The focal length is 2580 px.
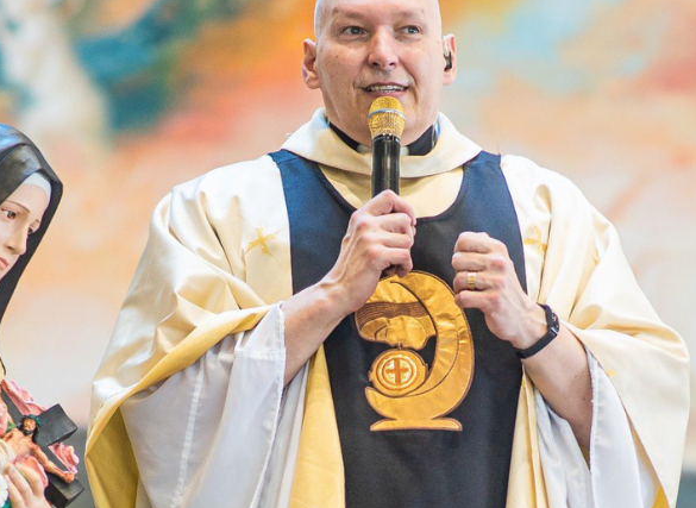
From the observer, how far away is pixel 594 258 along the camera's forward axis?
702 cm

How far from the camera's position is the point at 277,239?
22.5 ft

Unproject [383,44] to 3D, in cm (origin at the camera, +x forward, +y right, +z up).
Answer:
(676, 9, 55)

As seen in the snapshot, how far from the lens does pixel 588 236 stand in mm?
7037

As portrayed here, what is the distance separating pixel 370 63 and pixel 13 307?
5.24 meters

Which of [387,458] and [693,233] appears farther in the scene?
[693,233]

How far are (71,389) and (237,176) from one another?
14.3ft

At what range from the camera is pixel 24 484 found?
20.2ft

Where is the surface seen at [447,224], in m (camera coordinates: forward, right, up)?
(6.91, 0.27, 0.08)

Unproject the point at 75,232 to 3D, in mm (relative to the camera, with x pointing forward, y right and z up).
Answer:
(12004, -1266, 99)

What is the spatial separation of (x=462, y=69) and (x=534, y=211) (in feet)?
17.1

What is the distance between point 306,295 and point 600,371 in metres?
0.74

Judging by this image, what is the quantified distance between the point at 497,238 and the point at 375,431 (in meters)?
0.80

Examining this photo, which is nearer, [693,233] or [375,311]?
[375,311]

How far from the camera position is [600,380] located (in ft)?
20.5

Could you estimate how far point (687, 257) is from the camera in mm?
11559

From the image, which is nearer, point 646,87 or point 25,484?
point 25,484

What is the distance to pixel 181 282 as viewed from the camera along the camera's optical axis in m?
6.48

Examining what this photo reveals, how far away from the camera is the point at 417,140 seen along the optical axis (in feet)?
23.6

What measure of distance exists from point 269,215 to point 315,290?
0.82 meters

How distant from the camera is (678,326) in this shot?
37.4 feet
